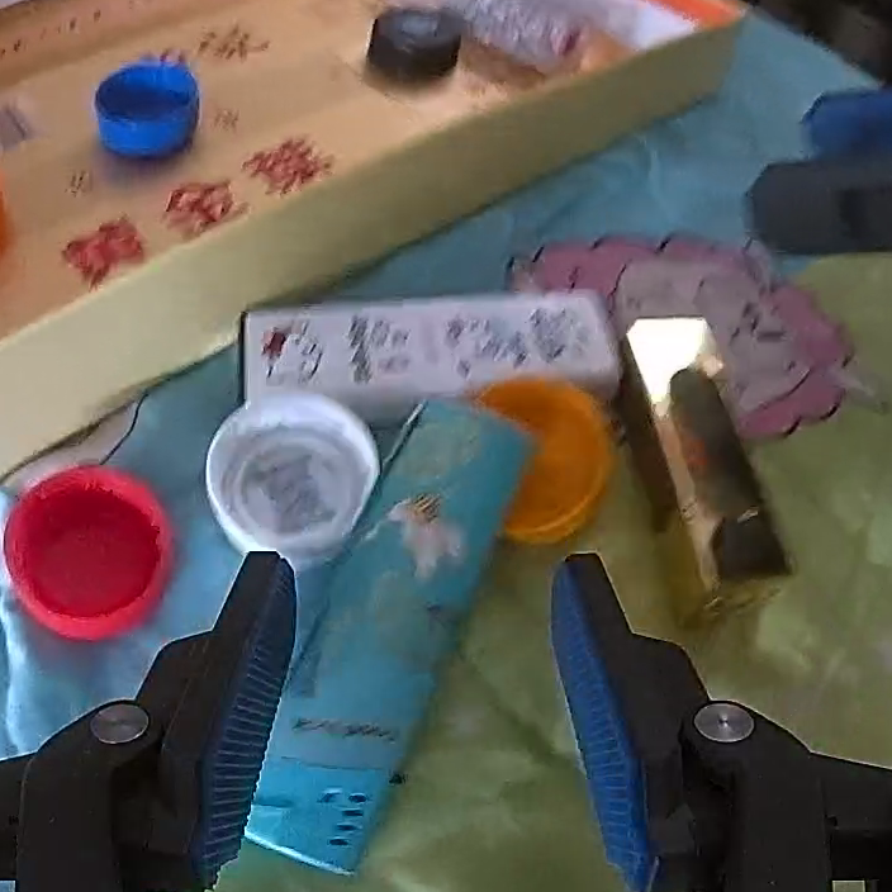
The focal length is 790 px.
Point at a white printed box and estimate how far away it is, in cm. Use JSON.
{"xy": [430, 347], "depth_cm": 15.6}
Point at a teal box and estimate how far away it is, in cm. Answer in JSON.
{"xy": [398, 618], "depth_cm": 11.7}
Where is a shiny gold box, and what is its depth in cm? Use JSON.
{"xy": [703, 471], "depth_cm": 13.6}
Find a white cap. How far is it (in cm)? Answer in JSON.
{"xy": [292, 474], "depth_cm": 13.7}
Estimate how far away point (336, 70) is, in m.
0.236
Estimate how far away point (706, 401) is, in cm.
14.6
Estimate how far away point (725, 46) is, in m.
0.237
